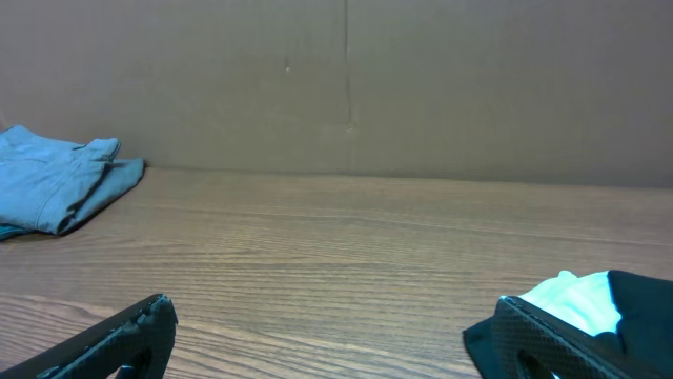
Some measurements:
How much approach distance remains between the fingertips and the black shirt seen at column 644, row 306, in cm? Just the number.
16.0
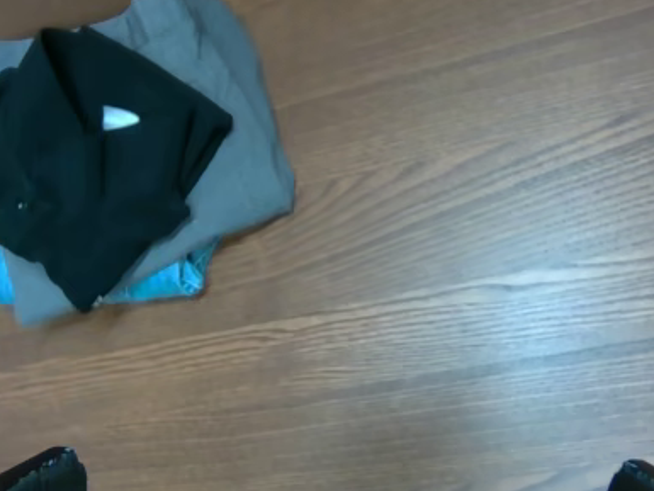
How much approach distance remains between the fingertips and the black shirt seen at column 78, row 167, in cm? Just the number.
38.0
